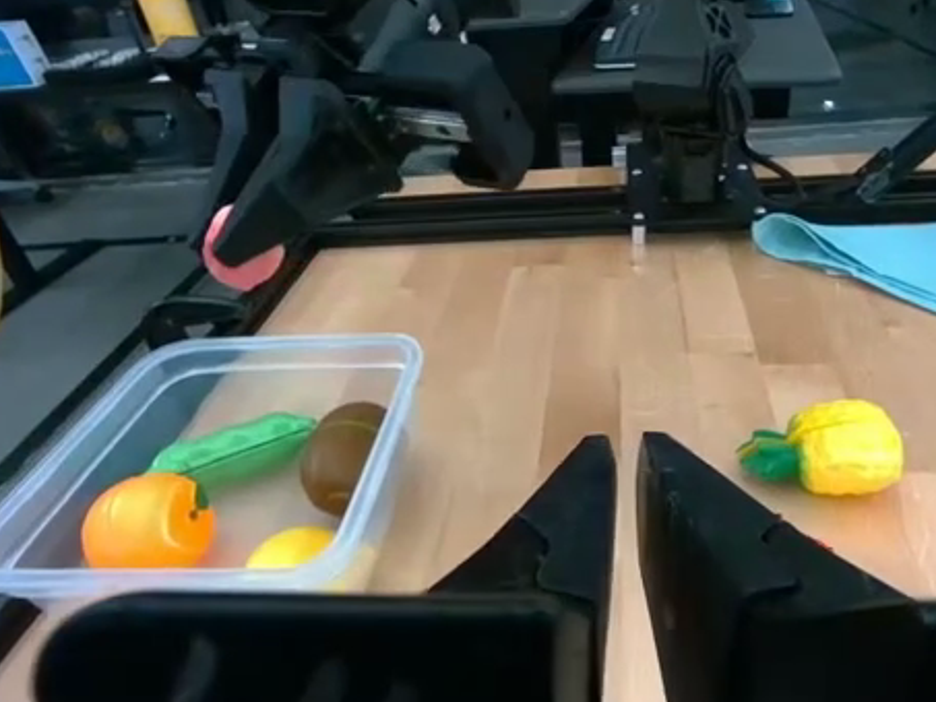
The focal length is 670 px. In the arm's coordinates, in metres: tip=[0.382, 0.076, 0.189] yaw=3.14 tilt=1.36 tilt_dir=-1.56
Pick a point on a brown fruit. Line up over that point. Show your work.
Brown fruit: pixel (341, 451)
Going straight down, the gripper lands: below the picture
Offset right in the picture ≈ -0.136 m
Offset up in the picture ≈ 0.177 m
Picture right, in the arm's axes = (cos(yaw), sin(yaw)) = (cos(3.14), sin(3.14)) = (-1.000, 0.002)
Picture up, in the arm's axes = (-sin(yaw), cos(yaw)) = (-0.002, -1.000)
Move = offset right * picture right + offset up * picture up = -0.136 * (-1.000, 0.002) + 0.177 * (-0.002, -1.000) = (0.136, -0.177) m
New position = tip + move = (0.382, 0.076) + (0.136, -0.177) = (0.518, -0.101) m
Length of the move = sqrt(0.136^2 + (-0.177)^2) = 0.223 m
Lined up already (within 0.02 m)? 0.223 >= 0.02, so no
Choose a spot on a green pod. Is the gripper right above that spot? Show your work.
Green pod: pixel (236, 449)
Going straight down, the gripper lands: below the picture
Offset right in the picture ≈ -0.209 m
Offset up in the picture ≈ 0.204 m
Picture right, in the arm's axes = (cos(yaw), sin(yaw)) = (cos(3.14), sin(3.14)) = (-1.000, 0.002)
Picture up, in the arm's axes = (-sin(yaw), cos(yaw)) = (-0.002, -1.000)
Move = offset right * picture right + offset up * picture up = -0.209 * (-1.000, 0.002) + 0.204 * (-0.002, -1.000) = (0.209, -0.204) m
New position = tip + move = (0.382, 0.076) + (0.209, -0.204) = (0.591, -0.128) m
Length of the move = sqrt(0.209^2 + (-0.204)^2) = 0.292 m
Lined up (within 0.02 m)? 0.292 >= 0.02, so no
